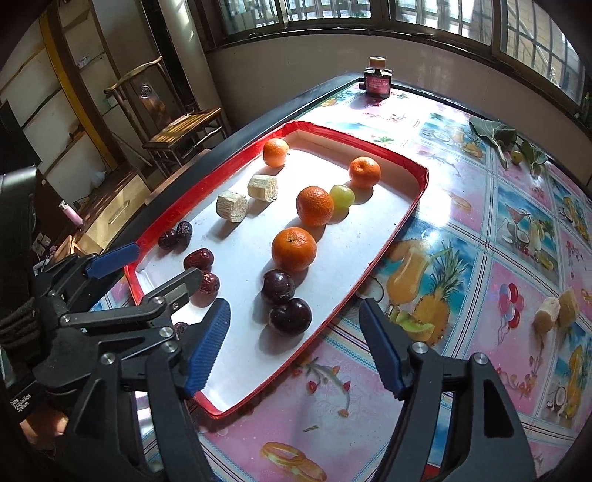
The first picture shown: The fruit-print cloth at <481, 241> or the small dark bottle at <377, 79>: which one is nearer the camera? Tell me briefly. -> The nearer one is the fruit-print cloth.
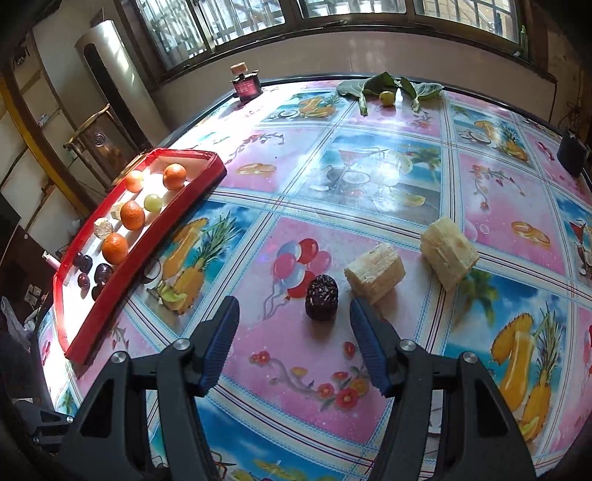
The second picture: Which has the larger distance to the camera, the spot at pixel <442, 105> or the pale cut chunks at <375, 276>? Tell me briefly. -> The spot at pixel <442, 105> is further.
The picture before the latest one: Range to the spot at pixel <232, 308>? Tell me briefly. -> I'd estimate 7.4in.
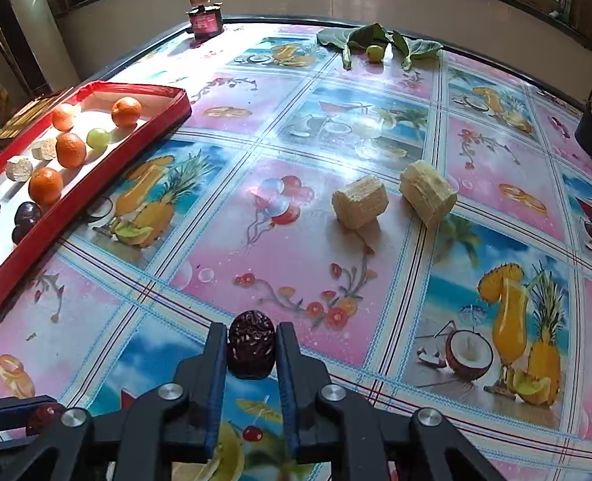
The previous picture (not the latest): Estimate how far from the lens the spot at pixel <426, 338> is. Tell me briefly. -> Looks like 4.3in.
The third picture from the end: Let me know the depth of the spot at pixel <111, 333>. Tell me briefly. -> Its depth is about 3.1in.
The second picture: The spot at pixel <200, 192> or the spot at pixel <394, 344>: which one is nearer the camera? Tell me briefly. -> The nearer one is the spot at pixel <394, 344>.
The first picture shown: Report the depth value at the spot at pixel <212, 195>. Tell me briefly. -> Approximately 10.5in.
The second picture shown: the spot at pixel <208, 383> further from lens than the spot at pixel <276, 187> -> no
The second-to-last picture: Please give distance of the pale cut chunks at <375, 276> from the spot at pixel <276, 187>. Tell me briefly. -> ~5.4in
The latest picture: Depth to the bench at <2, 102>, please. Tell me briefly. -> 37.6in from the camera.
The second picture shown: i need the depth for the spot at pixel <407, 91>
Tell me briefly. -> 11.1in.
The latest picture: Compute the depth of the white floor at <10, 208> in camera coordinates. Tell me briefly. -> 9.2in or so.
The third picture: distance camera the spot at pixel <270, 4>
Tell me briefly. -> 40.2in, roughly.
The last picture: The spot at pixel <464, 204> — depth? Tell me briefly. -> I'd estimate 8.6in.
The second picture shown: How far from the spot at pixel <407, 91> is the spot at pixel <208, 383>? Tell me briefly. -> Straight line: 17.0in.
